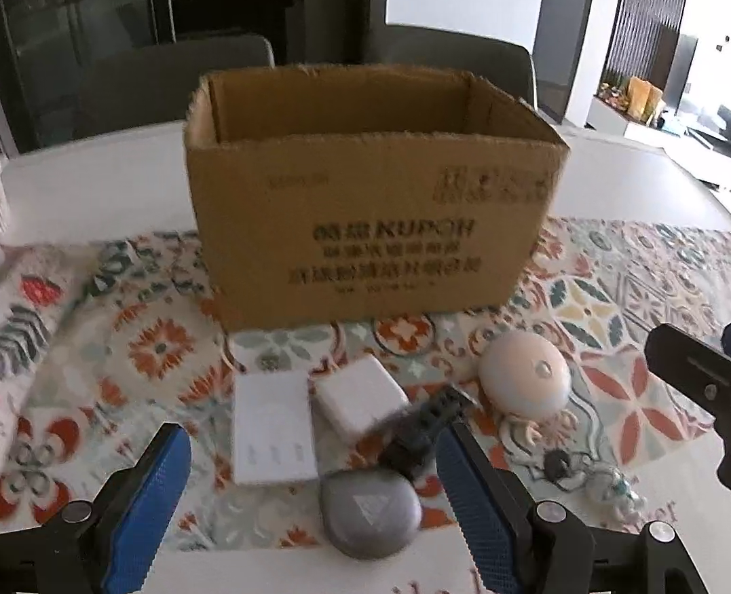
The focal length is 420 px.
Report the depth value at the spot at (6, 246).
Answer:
About 25.4 cm from the camera.
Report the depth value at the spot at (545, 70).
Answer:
About 302.0 cm from the camera.
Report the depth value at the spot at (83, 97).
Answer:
About 53.1 cm from the camera.
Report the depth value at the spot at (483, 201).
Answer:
About 24.4 cm from the camera.
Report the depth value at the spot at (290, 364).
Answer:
About 28.1 cm from the camera.
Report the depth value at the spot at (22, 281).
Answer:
About 23.7 cm from the camera.
